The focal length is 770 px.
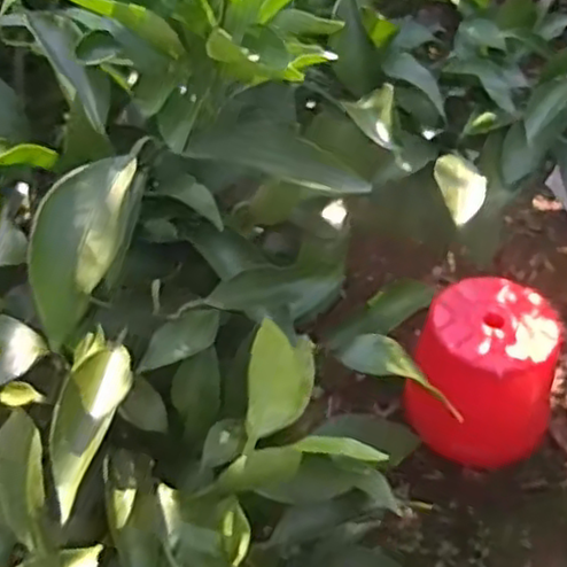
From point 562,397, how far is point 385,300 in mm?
1300

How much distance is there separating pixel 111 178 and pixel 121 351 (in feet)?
0.251

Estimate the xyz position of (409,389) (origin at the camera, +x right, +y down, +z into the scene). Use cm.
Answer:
(25.8, 21.1, 159.3)

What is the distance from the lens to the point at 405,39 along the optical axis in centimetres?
60.1

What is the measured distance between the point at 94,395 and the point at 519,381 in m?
1.282

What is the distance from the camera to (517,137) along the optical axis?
0.511m

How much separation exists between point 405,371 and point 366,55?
21.4 cm

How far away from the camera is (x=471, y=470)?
1540 mm

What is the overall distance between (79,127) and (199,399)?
0.144 m

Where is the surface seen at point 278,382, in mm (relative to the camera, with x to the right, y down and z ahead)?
(-2, 44, 356)

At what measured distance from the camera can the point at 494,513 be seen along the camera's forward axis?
1444mm

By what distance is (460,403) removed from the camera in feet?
4.883

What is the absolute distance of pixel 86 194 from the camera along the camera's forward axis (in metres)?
0.336

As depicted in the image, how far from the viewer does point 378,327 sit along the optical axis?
18.18 inches

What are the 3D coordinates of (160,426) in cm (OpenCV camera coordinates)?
(-5.8, 6.6, 38.0)

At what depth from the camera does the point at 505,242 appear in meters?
1.934

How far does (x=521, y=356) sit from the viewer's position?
1422 mm

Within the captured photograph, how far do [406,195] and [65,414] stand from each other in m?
0.266
